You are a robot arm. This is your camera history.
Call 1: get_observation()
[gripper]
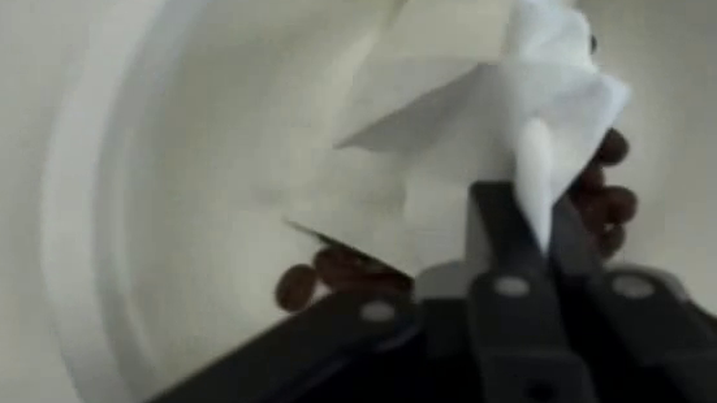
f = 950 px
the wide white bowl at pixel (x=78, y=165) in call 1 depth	175 mm
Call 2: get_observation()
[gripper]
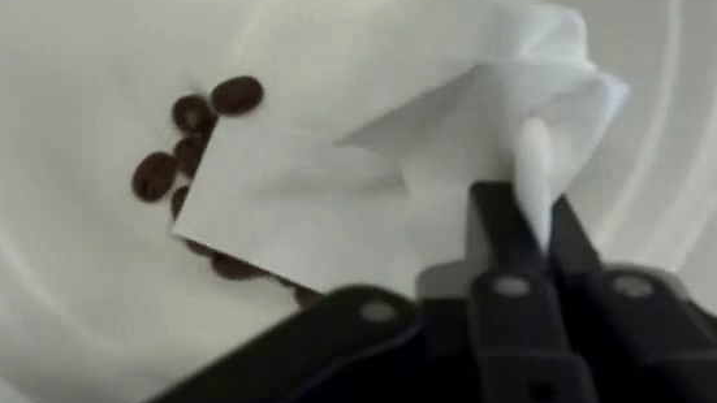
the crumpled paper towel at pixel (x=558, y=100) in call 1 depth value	164 mm
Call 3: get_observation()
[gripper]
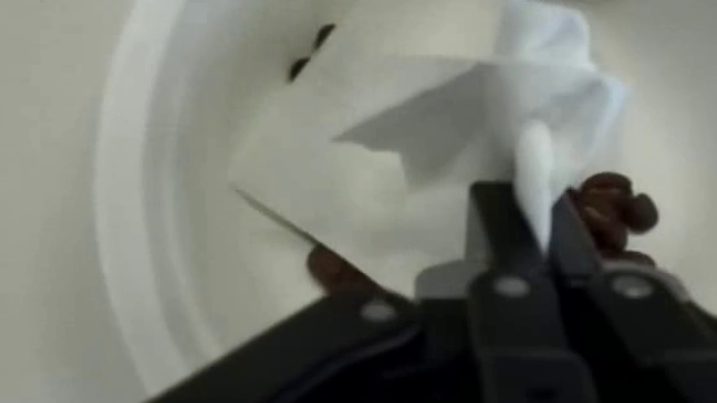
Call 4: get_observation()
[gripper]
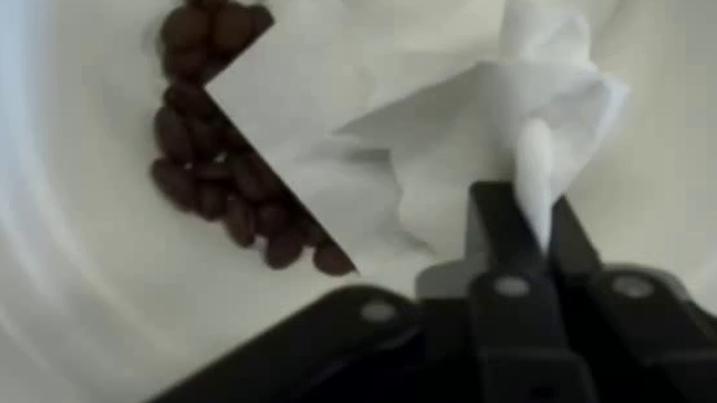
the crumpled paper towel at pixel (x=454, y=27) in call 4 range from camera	176 mm
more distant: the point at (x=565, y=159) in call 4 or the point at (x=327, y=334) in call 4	the point at (x=565, y=159) in call 4
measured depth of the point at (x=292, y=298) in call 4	199 mm
